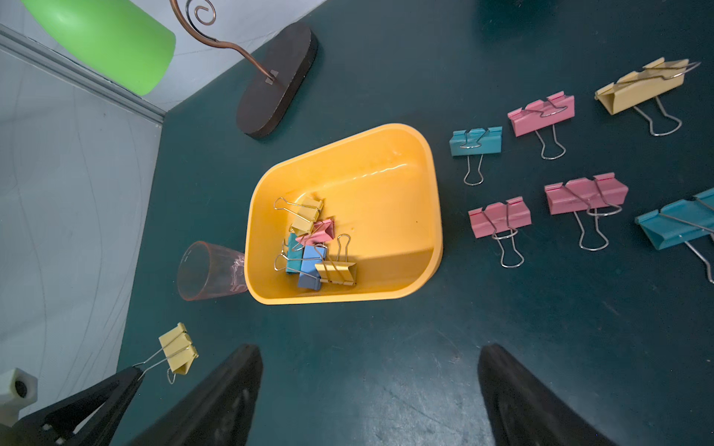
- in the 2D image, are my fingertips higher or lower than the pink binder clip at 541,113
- In the 2D image, the fingertips appear lower than the pink binder clip at 541,113.
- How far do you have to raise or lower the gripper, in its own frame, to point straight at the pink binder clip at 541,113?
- Shift 6.3 centimeters up.
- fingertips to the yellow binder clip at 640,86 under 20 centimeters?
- No
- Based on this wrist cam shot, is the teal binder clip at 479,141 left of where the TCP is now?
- No
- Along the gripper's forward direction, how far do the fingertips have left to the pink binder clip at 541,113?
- Close to 20.4 centimeters.
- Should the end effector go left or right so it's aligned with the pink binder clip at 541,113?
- For the pink binder clip at 541,113, it's right.
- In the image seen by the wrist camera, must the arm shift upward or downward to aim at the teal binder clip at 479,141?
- In the picture, up.
